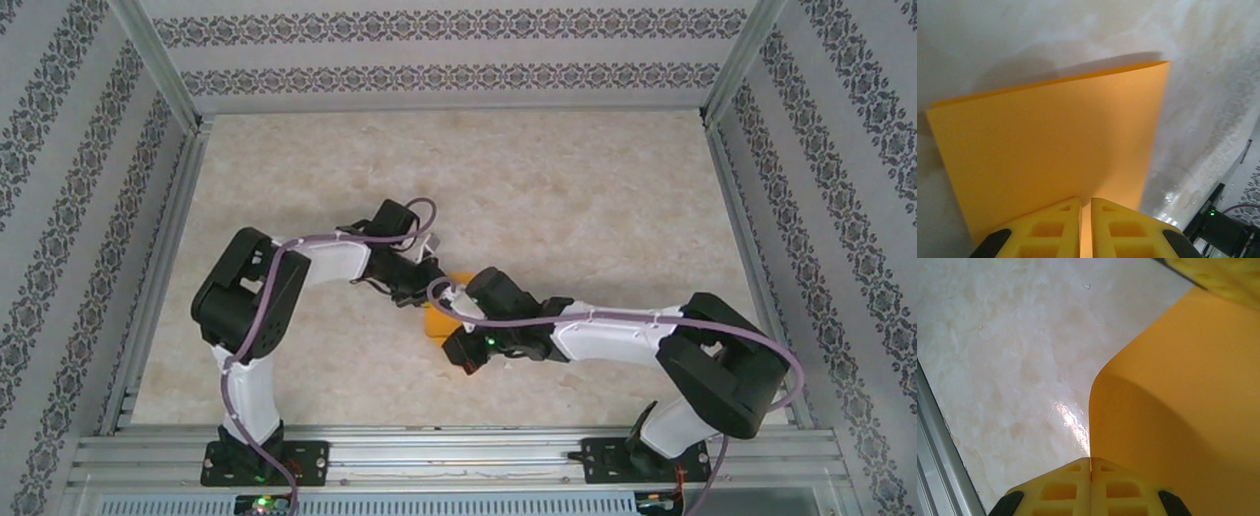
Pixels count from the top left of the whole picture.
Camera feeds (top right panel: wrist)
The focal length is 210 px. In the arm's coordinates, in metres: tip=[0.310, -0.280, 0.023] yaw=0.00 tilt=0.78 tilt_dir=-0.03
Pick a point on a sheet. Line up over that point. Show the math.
Sheet: pixel (1051, 145)
Spot straight below the gripper: (1076, 199)
Gap right in the image ≈ -0.014 m
Gap up in the image ≈ 0.037 m
Image right, in the arm's axes = (cos(yaw), sin(yaw)) = (cos(0.00), sin(0.00)) = (1.000, 0.000)
Image up, in the arm's axes = (-sin(yaw), cos(yaw)) = (0.000, 1.000)
Move = gap right · image right + gap up · image up = -0.014 · (1.000, 0.000) + 0.037 · (0.000, 1.000) = (-0.014, 0.037) m
Target = tip + move = (0.310, -0.280) + (-0.014, 0.037) = (0.296, -0.243) m
Length of the move = √((-0.014)² + 0.037²) = 0.040 m
Lined up before moving (within 0.02 m)? 0.040 ≥ 0.02, so no
